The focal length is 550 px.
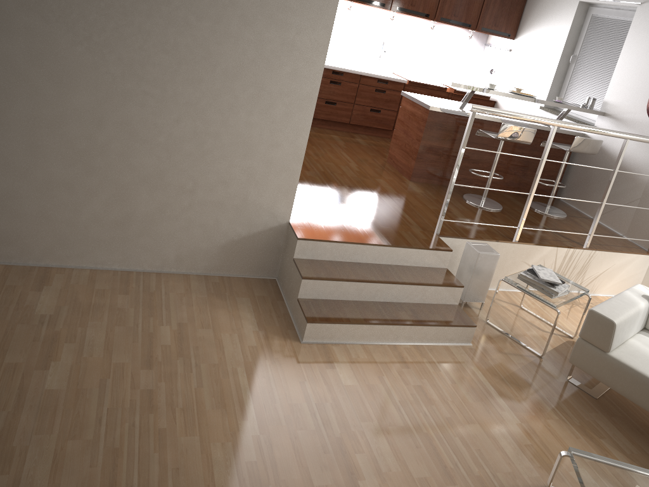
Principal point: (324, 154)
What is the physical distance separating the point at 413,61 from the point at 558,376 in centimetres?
495

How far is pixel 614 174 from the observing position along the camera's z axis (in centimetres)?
467

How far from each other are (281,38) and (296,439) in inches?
88.7

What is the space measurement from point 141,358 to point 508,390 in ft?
7.07

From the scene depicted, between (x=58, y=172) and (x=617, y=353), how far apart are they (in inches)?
139

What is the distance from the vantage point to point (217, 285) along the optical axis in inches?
148

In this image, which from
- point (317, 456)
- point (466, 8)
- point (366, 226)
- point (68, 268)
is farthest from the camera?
point (466, 8)

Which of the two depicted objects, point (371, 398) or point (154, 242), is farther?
point (154, 242)

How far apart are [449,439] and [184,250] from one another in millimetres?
2004

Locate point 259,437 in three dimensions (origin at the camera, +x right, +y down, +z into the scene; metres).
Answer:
(-0.30, 1.31, 2.57)

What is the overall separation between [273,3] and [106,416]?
2390mm

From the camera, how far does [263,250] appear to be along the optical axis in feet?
12.9

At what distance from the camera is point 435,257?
407 centimetres

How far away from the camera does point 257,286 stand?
3.87m

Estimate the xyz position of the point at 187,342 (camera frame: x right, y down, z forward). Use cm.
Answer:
(-77, 105, 312)

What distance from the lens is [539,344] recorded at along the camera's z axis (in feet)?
13.1

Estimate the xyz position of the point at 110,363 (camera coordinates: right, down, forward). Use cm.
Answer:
(-109, 106, 282)

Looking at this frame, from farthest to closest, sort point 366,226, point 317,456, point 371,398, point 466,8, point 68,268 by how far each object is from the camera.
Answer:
point 466,8 → point 366,226 → point 68,268 → point 371,398 → point 317,456

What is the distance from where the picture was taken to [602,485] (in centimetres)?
242

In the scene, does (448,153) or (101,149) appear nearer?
(101,149)

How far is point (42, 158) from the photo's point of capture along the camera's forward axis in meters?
3.31

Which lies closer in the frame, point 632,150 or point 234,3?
point 234,3

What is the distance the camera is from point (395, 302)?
378 centimetres
